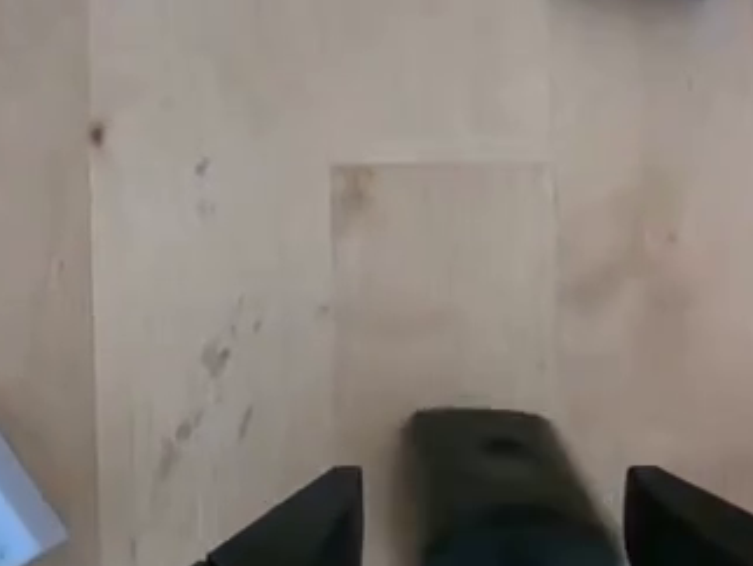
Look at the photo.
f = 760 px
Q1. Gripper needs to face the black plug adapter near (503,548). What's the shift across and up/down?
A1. right: 0.0 inches / down: 0.1 inches

